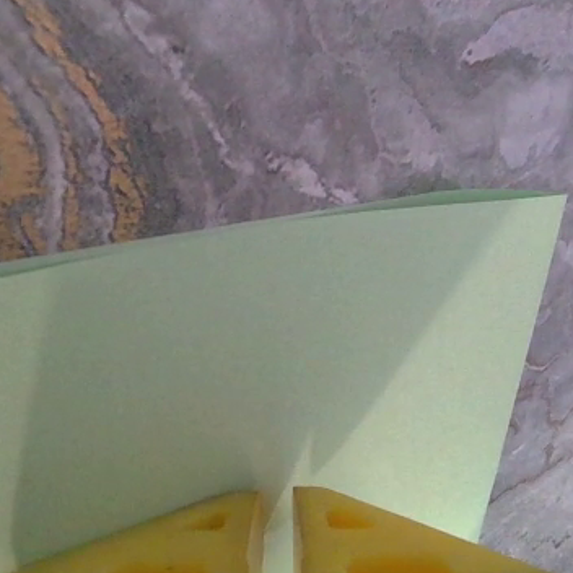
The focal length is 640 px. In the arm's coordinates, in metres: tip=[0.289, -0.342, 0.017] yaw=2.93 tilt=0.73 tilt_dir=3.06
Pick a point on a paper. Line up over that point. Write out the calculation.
Paper: at (96, 391)
Where the gripper would land: (262, 516)
Gap right in the image ≈ -0.024 m
Gap up in the image ≈ 0.032 m
Image right, in the arm's axes = (cos(yaw), sin(yaw)) = (cos(2.93), sin(2.93)) = (-0.978, 0.210)
Image up, in the arm's axes = (-sin(yaw), cos(yaw)) = (-0.210, -0.978)
Move = gap right × image right + gap up × image up = -0.024 × (-0.978, 0.210) + 0.032 × (-0.210, -0.978) = (0.017, -0.036) m
Target = tip + move = (0.289, -0.342) + (0.017, -0.036) = (0.306, -0.378) m
Length of the move = √(0.017² + (-0.036)²) = 0.040 m
Lined up to begin with (within 0.02 m)? 0.040 ≥ 0.02, so no
